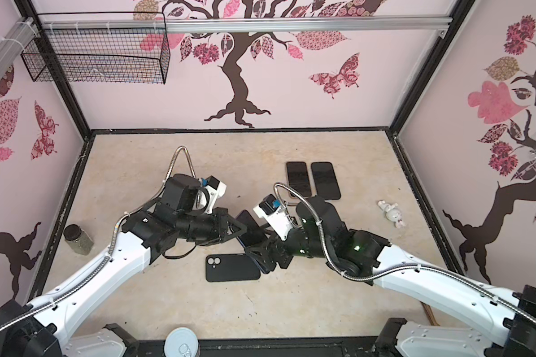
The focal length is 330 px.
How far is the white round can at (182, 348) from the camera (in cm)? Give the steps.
Actual span: about 8.1 cm
Edge pixels: (164, 348), (200, 348)
Apparent span = 200 - 164 = 36 px
Distance = focal length * actual span / apparent span = 330 * 8.1 / 36 = 74.2 cm
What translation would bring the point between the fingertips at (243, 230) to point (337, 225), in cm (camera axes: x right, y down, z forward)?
16.6, -4.1, -15.5
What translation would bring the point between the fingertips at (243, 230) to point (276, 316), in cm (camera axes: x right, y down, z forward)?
8.8, 23.5, 7.6
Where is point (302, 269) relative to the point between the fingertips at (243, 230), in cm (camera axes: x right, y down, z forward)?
17.0, 14.0, 15.1
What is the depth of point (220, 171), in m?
1.117
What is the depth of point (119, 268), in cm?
49.5
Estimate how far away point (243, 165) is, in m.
1.139
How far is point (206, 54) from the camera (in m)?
1.048
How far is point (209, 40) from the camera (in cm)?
100.9
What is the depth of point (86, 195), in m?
1.055
